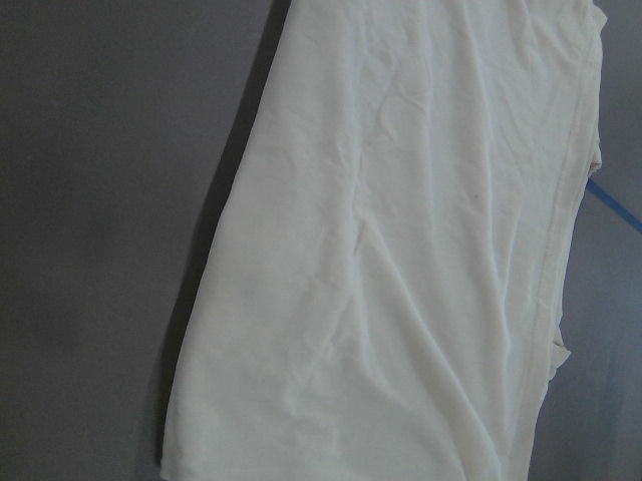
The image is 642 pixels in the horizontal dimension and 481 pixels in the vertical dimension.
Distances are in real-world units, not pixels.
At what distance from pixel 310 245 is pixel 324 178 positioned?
0.124 ft

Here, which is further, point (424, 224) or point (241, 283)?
point (424, 224)

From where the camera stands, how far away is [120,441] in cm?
20.7

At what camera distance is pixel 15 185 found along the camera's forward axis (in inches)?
7.37

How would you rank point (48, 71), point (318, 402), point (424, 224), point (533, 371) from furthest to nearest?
point (533, 371)
point (424, 224)
point (318, 402)
point (48, 71)

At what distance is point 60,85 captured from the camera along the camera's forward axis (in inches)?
7.70

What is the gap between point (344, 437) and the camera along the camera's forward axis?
0.868ft

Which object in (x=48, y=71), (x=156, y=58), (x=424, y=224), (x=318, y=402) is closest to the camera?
(x=48, y=71)

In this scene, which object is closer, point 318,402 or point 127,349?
point 127,349

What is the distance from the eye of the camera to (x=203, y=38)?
0.746ft

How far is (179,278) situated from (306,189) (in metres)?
0.081

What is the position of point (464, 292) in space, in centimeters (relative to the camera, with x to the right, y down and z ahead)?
(9.7, 3.3, 31.5)

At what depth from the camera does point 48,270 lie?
193 mm

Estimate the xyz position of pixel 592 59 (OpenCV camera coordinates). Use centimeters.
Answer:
(23.2, -15.8, 39.8)

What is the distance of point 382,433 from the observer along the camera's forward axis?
0.910ft

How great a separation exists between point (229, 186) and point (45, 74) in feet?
0.296

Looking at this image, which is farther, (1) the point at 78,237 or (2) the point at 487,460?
(2) the point at 487,460

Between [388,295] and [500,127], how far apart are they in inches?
6.24

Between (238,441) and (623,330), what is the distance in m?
0.379

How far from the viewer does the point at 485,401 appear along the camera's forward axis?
0.319 m

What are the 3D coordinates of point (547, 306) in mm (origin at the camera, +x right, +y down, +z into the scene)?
(178, 50, 368)

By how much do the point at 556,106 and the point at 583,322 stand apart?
18.2 cm

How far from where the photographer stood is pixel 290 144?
247 millimetres
